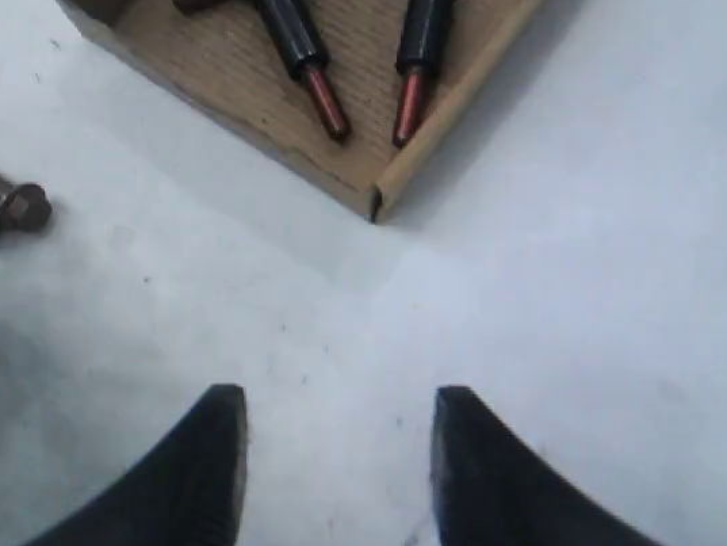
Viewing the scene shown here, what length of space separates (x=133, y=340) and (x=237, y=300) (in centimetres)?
4.1

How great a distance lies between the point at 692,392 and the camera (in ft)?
0.771

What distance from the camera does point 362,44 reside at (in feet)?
0.871

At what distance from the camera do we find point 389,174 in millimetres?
213

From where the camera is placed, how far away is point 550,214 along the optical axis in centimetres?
25.0

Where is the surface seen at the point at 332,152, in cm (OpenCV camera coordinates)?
(-1.2, -4.7, 25.6)

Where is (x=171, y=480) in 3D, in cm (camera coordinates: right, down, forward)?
(-2.4, 2.6, 8.3)

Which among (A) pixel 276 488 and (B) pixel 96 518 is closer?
(B) pixel 96 518

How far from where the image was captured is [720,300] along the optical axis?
0.241 meters

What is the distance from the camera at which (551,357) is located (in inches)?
9.41

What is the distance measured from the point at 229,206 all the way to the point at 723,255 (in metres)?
0.183

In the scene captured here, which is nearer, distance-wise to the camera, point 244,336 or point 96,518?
point 96,518

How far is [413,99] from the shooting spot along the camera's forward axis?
0.808 feet

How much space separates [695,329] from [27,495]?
0.792 feet

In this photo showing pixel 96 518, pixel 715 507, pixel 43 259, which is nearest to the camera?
pixel 96 518

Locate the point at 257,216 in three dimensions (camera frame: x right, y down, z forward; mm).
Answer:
(-41, -22, 253)

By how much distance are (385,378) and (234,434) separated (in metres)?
0.138

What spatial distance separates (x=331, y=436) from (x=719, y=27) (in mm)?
218

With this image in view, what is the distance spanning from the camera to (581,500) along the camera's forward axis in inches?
3.27

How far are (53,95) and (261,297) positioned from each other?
4.82 inches

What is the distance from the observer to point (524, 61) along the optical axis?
0.264 metres

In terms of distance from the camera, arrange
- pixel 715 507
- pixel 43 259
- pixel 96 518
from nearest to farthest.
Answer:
pixel 96 518
pixel 715 507
pixel 43 259
